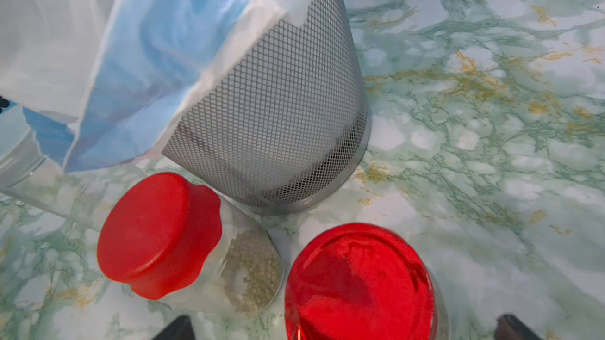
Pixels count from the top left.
Q1. in this photo, which way does the jar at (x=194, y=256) have to slide to end up at the red lid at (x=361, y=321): right or left?
A1. right

Q2. The red lid doesn't move, so does the jar have to travel farther from the camera or closer to the camera to get to it?
A2. closer

